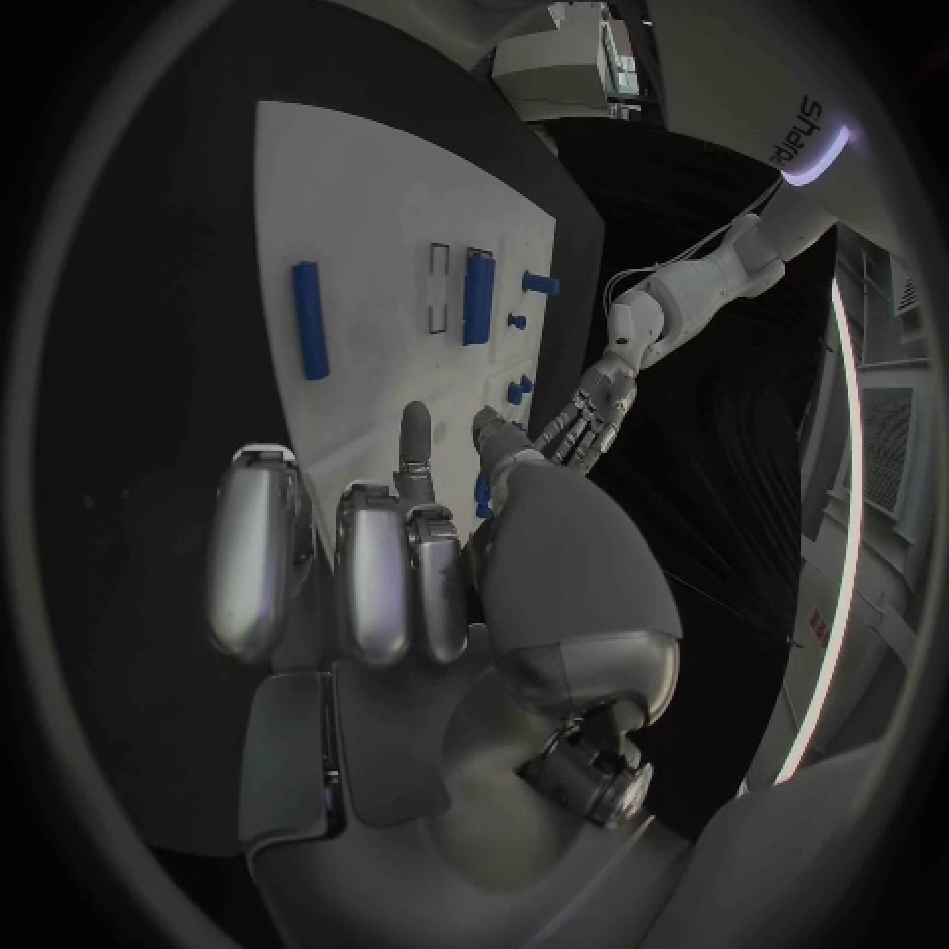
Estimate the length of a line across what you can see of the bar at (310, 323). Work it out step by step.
True size ≈ 5.1 cm
Opposite edges: (303, 261), (316, 377)
Size in the image = √((316 − 303)² + (377 − 261)²) = 117 px
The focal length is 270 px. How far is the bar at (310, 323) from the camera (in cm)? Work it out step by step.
Distance = focal length × true size ÷ size in the image = 270 × 5.1 ÷ 117 = 11.8 cm
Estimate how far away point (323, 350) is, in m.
0.128
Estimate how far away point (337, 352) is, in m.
0.149
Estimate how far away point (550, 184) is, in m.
0.285
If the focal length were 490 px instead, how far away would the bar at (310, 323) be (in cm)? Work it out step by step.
Distance = focal length × true size ÷ size in the image = 490 × 5.1 ÷ 117 = 21.4 cm
